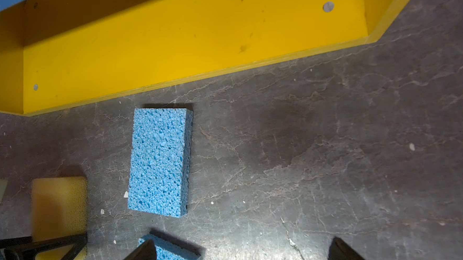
From the camera's view, would pushing the yellow sponge near (59, 195) on its right side make it slide toward the blue sponge near (163, 126)?
No

For someone standing opposite the camera and facing it, is the blue sponge near (163, 126) to their left or right of the yellow sponge near (59, 195)?
Left

A curtain is lowered over the photo from its top edge. Which of the blue sponge near (163, 126) or the yellow sponge near (59, 195) gets covered first?
The blue sponge

If objects were handed over in order from the top of the image to the bottom, which of the yellow sponge near (59, 195) or the blue sponge near (163, 126) would be handed over last?
The yellow sponge

